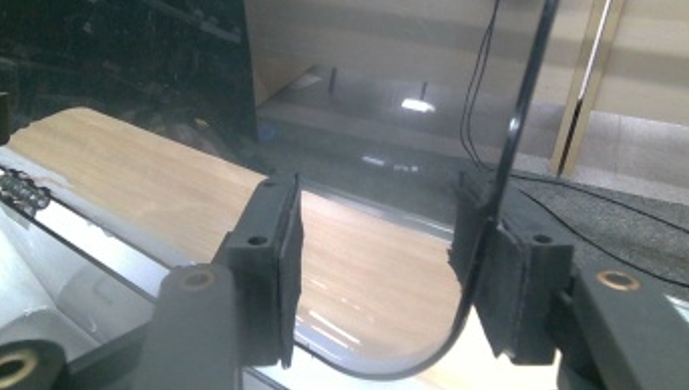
### In terms of distance to the camera, which is greater: the surface at (583, 23) or the surface at (282, 208)?
The surface at (583, 23)

### distance from camera to the surface at (669, 258)? A rough figure will do.
1084 mm

### What depth would a depth sensor at the camera report for the surface at (609, 65)? A rough figure will do.
1082 mm

### So how far away from us is the surface at (537, 181) in this picture? A rough figure will do.
1331 mm

### depth check: the surface at (661, 119) beyond the surface at (149, 386)? Write 1 for yes and 0 for no.
1

### How far apart, point to point, are the surface at (661, 119) and the surface at (537, 181)? A rough figure will do.
352 mm

